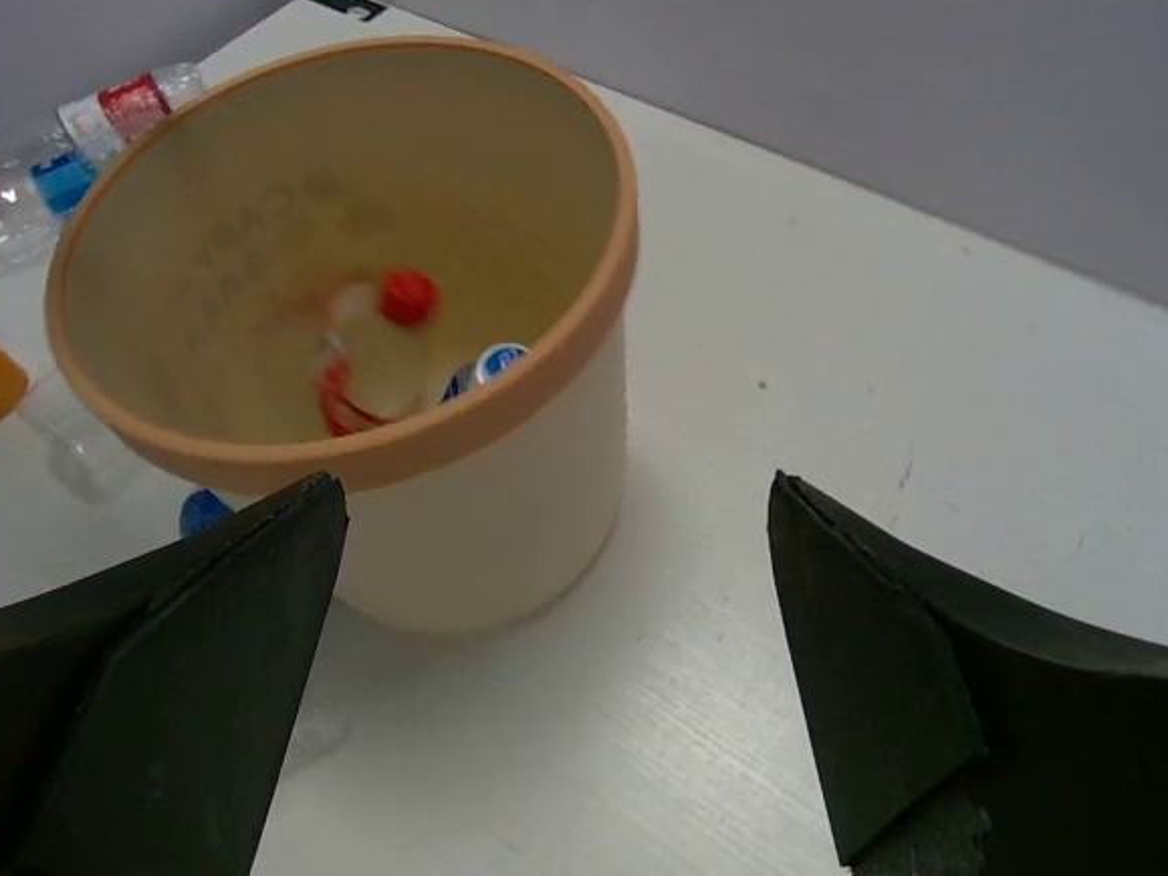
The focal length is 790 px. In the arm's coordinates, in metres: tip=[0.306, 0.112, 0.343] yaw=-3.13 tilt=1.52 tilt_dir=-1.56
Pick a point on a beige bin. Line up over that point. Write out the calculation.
Beige bin: pixel (460, 160)
Spot straight below the gripper: (628, 800)
Error right in the picture ≈ -0.076 m
Error up in the picture ≈ 0.285 m
Picture right, in the arm's axes = (cos(yaw), sin(yaw)) = (cos(-3.13), sin(-3.13)) = (-1.000, -0.012)
Picture up, in the arm's axes = (-sin(yaw), cos(yaw)) = (0.012, -1.000)
Move = error right × picture right + error up × picture up = -0.076 × (-1.000, -0.012) + 0.285 × (0.012, -1.000) = (0.079, -0.284) m
Goal = tip + move = (0.306, 0.112) + (0.079, -0.284) = (0.385, -0.172) m
Length of the move = √(0.079² + (-0.284)²) = 0.295 m
Lined up before the move (within 0.02 m)? 0.295 ≥ 0.02, so no
